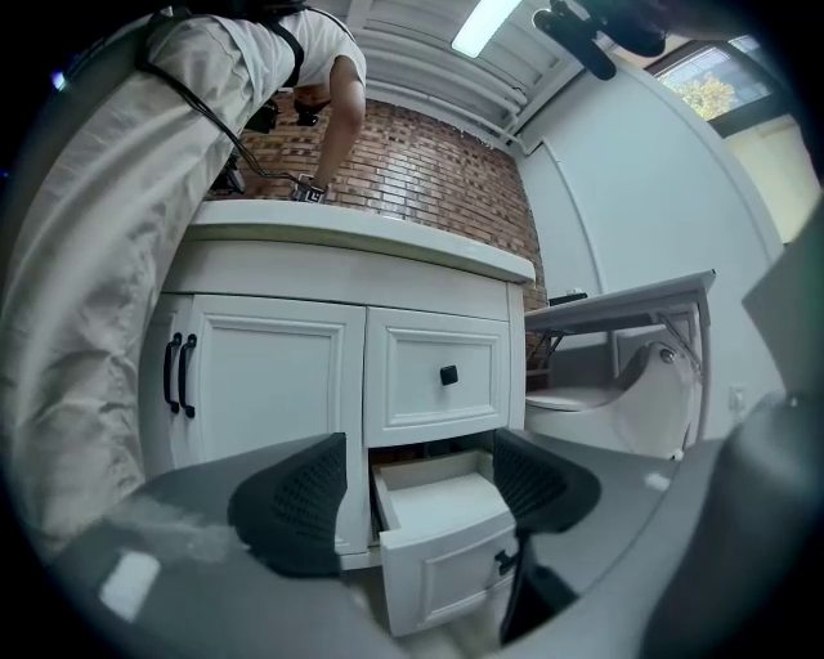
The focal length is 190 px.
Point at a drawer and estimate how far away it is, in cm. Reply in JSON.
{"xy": [410, 406], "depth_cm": 30.1}
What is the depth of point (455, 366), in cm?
31.8
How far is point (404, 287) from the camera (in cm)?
32.0
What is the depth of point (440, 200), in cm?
91.0
